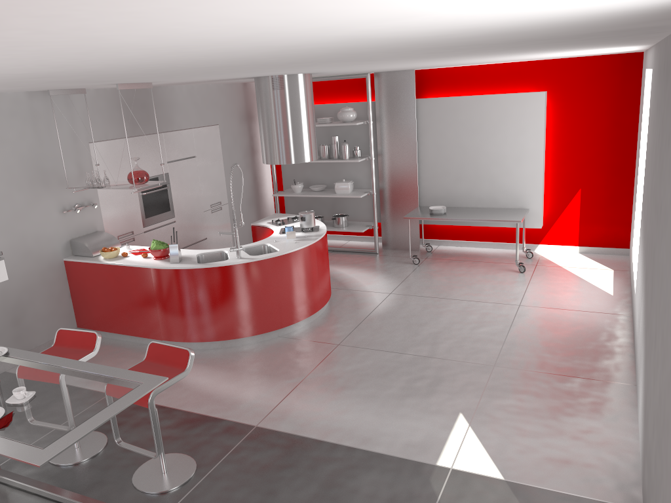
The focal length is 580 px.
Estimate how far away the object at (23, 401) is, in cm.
298.6
